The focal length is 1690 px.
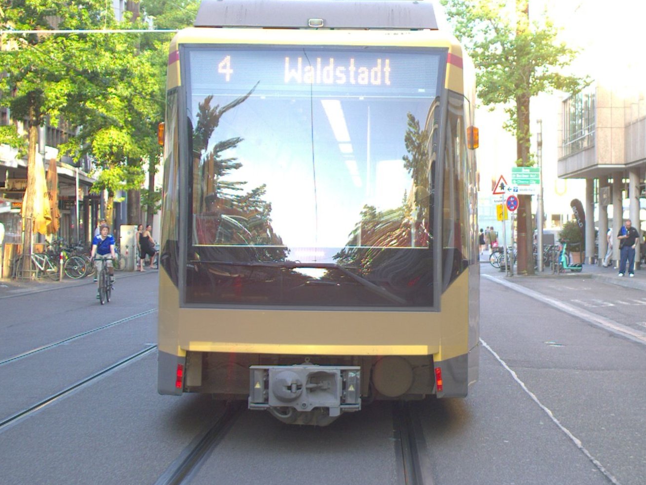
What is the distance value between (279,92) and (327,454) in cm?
258

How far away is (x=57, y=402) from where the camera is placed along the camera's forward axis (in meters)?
15.2

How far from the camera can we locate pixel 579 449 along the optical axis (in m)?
11.9

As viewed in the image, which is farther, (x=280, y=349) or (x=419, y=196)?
(x=419, y=196)

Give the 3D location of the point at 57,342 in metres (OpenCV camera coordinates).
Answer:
(-3.60, 1.35, 23.03)

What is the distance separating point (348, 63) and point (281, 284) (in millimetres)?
1704

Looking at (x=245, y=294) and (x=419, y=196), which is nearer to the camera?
(x=245, y=294)

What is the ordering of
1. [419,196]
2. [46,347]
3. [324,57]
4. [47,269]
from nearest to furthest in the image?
[324,57] → [419,196] → [46,347] → [47,269]

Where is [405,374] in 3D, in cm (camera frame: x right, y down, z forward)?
(59, 95, 1212)

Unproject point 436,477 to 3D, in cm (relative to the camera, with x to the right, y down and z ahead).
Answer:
(69, 143, 1025)

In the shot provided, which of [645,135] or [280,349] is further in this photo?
[645,135]

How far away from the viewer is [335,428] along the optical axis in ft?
37.3

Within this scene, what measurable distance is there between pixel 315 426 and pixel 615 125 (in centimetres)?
5163

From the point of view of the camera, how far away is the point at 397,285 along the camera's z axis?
453 inches

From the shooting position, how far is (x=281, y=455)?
11387 millimetres

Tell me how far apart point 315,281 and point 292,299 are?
21 cm

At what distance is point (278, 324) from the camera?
37.0 ft

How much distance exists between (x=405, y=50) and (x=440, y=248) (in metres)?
1.42

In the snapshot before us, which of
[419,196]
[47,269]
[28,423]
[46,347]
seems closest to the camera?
[28,423]

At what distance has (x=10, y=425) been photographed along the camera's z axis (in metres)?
13.4

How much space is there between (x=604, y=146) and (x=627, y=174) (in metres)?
4.51

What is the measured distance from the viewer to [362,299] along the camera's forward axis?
1144 cm

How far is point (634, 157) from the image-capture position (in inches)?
2431
